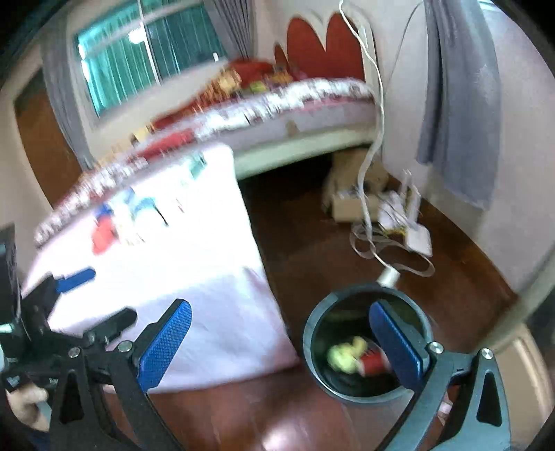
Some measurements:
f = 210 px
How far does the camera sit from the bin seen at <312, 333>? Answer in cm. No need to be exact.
36 centimeters

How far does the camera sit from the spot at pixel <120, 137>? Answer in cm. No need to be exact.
159 centimeters

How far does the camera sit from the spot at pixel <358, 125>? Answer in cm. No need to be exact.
83 centimeters

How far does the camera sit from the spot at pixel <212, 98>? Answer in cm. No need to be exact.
130 centimeters

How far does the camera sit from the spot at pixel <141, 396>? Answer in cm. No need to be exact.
4 centimeters

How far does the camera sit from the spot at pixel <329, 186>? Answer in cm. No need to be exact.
99 centimeters

